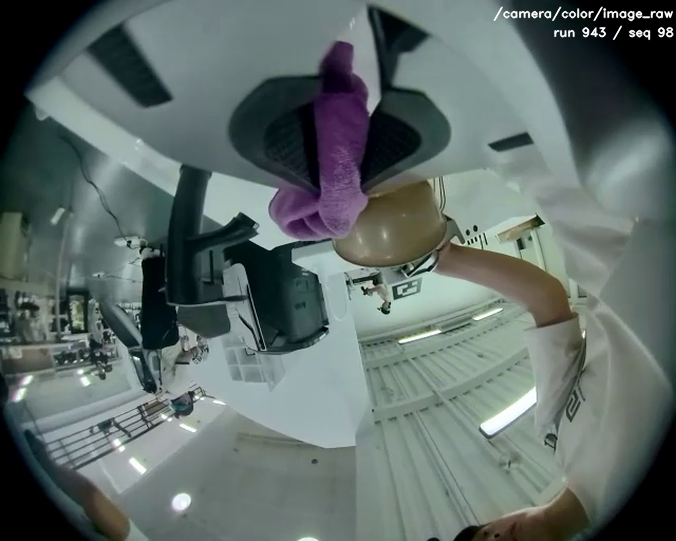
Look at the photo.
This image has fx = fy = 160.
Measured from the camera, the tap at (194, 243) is 13 cm away.
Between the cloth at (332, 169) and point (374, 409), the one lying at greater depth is point (374, 409).
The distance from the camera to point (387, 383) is 252 cm.
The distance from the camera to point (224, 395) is 220 cm.
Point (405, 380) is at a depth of 242 cm.
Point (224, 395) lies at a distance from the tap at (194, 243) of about 375 cm.
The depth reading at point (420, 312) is 389 cm.
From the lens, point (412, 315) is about 393 cm away.
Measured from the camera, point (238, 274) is 116 cm away.
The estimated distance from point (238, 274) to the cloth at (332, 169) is 135 cm.
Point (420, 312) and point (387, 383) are 213 cm apart.
